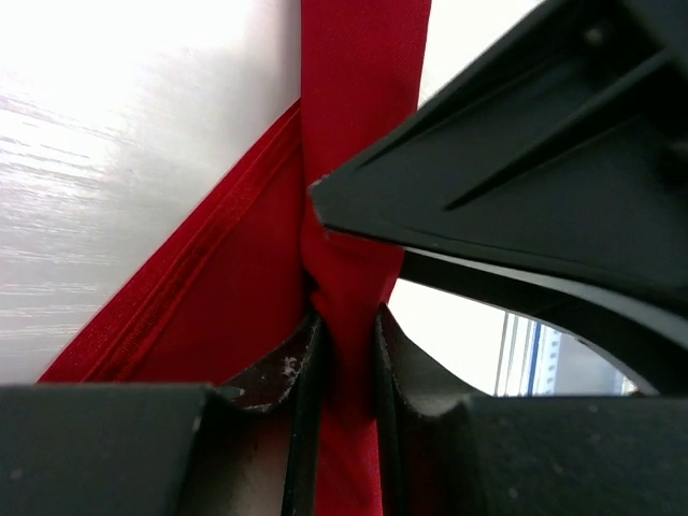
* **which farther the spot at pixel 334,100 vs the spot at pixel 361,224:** spot at pixel 334,100
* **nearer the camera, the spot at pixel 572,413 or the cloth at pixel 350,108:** spot at pixel 572,413
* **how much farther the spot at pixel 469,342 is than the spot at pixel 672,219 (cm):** 17
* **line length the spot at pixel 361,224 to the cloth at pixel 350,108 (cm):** 5
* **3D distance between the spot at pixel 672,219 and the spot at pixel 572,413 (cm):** 6
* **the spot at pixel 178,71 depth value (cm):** 11
